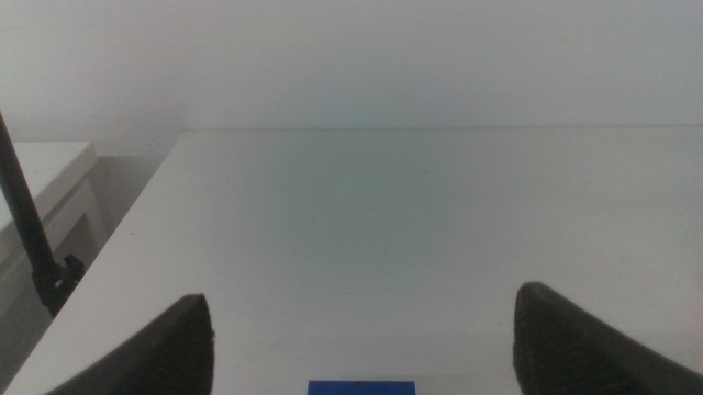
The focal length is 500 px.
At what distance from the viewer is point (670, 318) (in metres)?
0.340

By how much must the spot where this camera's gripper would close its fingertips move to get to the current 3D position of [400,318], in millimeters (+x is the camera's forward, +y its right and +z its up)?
(229, 30, -54)

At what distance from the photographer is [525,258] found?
0.404 metres

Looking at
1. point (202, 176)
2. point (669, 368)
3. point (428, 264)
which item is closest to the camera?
point (669, 368)

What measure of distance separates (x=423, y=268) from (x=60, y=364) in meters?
0.259

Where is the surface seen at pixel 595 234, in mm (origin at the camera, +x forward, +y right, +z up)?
(430, 211, -31)

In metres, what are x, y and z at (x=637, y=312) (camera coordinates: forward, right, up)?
(0.346, 0.198, -0.079)

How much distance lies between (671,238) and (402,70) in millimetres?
333

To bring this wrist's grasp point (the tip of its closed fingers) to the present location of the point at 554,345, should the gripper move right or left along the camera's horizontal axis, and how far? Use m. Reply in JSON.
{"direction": "right", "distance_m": 0.036}

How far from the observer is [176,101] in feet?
2.045

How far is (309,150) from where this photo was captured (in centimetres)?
59.3

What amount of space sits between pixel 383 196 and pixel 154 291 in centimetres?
22.7

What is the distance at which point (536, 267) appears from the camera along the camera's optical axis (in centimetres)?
39.3

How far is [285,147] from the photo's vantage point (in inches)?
23.76

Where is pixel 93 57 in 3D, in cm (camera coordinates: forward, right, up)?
(59.5, -30.6, 16.7)

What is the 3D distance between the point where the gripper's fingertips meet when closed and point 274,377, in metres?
0.209

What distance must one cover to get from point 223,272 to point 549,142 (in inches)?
16.40

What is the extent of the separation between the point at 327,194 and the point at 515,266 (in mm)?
195

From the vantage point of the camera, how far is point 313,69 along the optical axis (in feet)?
1.973

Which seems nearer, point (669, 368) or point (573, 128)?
point (669, 368)

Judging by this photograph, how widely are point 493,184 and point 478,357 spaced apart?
236mm

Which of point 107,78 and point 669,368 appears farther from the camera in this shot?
point 107,78

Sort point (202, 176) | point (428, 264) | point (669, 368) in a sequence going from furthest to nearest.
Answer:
point (202, 176), point (428, 264), point (669, 368)

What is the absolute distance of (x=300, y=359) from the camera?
31.8 centimetres

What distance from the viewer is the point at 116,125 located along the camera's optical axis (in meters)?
0.639

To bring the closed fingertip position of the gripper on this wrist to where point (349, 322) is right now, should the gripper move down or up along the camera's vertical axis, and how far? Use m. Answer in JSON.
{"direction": "down", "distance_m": 0.055}
